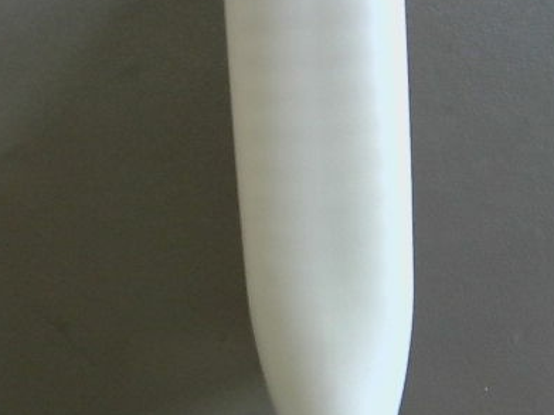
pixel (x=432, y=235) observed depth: 20.9 centimetres
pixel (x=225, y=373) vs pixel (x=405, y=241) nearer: pixel (x=405, y=241)
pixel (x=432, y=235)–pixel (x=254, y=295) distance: 8.0 centimetres
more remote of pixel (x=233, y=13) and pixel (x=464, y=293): pixel (x=464, y=293)
